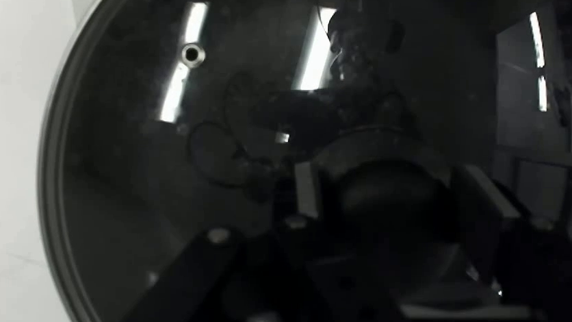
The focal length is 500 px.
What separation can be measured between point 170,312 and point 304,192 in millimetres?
61

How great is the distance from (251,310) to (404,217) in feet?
0.196

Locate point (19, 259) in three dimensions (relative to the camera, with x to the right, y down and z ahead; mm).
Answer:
(-173, 64, 331)

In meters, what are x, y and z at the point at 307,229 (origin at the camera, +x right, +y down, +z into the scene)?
(0.005, 0.017, 0.124)

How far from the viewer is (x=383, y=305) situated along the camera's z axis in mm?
91

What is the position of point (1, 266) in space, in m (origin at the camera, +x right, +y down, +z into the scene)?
(-0.184, 0.068, 0.331)

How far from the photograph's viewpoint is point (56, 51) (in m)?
0.307

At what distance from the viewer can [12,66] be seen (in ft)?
1.010

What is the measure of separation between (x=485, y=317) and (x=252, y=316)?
5.2 centimetres

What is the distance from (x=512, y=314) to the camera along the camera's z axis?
0.101m

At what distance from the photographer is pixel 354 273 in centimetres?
10.0

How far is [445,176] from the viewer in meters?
0.163

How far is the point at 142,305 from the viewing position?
0.097m

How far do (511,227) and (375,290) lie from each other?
5.5 cm

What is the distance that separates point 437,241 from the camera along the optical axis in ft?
0.515

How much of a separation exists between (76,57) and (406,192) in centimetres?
14.3

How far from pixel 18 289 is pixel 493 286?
0.306 meters

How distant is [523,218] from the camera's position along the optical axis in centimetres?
13.1
